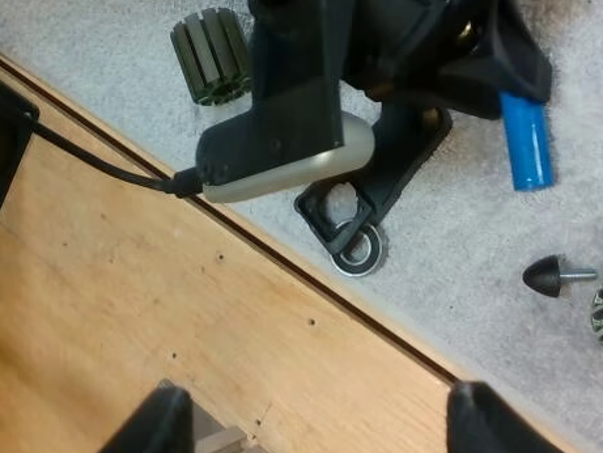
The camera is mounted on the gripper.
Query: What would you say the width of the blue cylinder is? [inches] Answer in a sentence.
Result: For the blue cylinder, the width is 0.7 in.
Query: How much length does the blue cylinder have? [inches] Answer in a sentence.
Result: Based on the photo, the length of the blue cylinder is estimated at 1.7 in.
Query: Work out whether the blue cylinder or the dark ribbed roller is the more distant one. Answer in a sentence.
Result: Comparing how far the blue cylinder and the dark ribbed roller are from the camera, the farther is the dark ribbed roller.
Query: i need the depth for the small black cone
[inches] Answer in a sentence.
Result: The small black cone sits 14.4 in from the camera.
